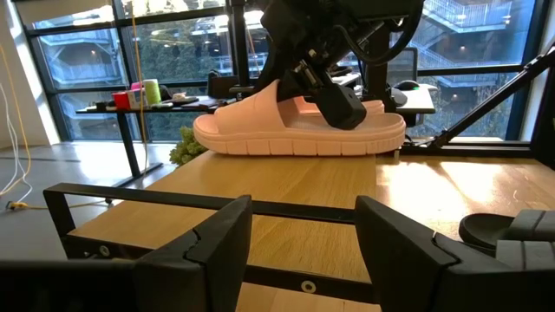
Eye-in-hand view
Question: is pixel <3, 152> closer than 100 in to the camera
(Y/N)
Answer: N.

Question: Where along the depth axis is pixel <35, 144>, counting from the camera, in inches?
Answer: 160.7 in.

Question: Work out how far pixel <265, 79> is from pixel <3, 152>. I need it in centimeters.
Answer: 513.4 cm.

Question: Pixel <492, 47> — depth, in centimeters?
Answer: 284.9 cm.

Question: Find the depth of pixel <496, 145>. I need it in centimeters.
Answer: 67.6 cm.

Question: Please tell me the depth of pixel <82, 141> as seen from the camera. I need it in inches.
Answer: 165.1 in.

